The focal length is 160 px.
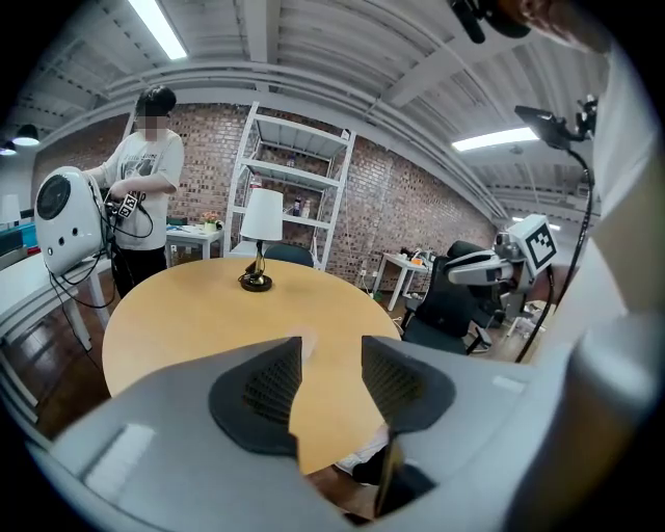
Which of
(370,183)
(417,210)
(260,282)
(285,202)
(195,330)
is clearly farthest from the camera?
(417,210)

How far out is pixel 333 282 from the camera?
87.4cm

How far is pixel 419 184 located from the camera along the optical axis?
8.915ft

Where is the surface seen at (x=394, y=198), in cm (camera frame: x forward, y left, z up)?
(265.9, -110.2, 120.9)

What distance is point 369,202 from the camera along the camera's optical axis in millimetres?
2539

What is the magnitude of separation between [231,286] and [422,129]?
3.244 m

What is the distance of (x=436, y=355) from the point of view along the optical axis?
2.74 inches

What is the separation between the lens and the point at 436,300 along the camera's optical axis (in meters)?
1.151

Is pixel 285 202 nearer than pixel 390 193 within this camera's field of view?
Yes

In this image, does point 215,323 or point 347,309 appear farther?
point 347,309

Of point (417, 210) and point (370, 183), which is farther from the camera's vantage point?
point (417, 210)

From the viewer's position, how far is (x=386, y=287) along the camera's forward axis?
3.213m

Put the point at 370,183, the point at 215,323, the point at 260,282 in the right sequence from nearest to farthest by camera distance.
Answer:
the point at 215,323, the point at 260,282, the point at 370,183

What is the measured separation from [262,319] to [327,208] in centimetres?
212.3

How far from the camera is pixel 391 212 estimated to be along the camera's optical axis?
8.925 feet

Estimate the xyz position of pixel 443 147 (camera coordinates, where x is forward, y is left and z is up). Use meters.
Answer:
(2.088, -1.961, 2.124)

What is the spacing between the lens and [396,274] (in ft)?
10.464

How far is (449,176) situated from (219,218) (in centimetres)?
451.3

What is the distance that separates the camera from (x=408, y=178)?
8.586 ft

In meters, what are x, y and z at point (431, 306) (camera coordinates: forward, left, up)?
(1.166, -0.813, -0.348)

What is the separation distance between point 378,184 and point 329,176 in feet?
2.990

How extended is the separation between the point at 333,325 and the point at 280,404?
0.428m

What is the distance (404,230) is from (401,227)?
108mm
